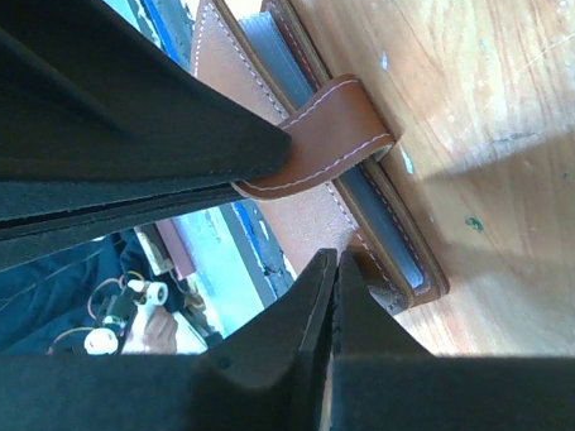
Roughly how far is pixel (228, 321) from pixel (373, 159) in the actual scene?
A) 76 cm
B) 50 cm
B) 50 cm
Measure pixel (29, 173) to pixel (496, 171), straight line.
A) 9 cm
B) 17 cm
A) 9 cm
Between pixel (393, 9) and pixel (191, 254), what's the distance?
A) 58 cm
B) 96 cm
A) 58 cm
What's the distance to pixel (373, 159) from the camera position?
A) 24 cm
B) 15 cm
B) 15 cm
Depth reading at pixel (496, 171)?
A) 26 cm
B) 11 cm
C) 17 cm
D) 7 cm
B) 11 cm
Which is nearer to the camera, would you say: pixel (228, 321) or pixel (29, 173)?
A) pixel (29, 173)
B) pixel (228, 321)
A) pixel (29, 173)
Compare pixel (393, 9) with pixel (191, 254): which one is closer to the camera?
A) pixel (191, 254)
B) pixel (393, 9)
B) pixel (393, 9)
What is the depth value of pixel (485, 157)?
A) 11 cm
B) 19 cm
A) 11 cm
